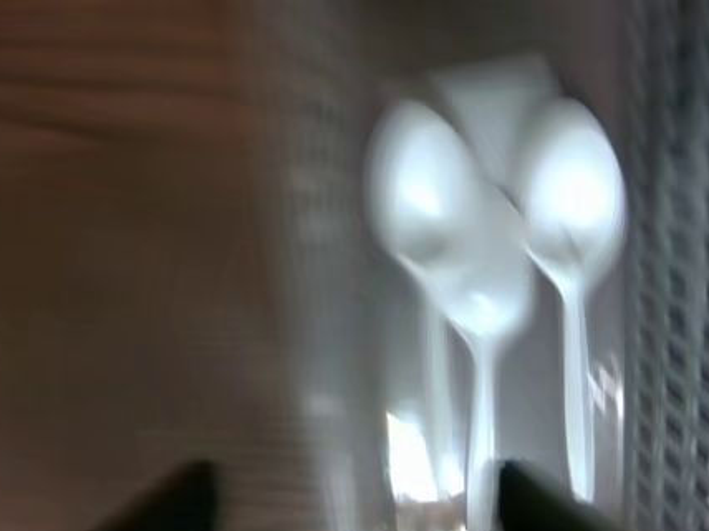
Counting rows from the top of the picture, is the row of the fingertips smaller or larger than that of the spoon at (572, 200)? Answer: larger
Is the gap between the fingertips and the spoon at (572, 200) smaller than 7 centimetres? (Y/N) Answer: N
